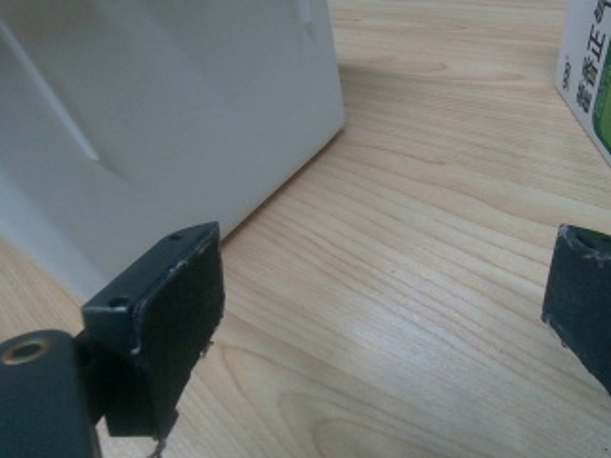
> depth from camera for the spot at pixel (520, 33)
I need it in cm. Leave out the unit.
27.9
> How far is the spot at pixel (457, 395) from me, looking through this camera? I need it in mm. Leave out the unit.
120
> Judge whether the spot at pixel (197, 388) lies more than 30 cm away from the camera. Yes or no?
No.
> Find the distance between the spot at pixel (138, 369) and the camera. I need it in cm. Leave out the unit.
6.6
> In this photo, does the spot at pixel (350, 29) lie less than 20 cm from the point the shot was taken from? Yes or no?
No.
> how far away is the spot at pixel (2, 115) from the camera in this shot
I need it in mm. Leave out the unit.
112
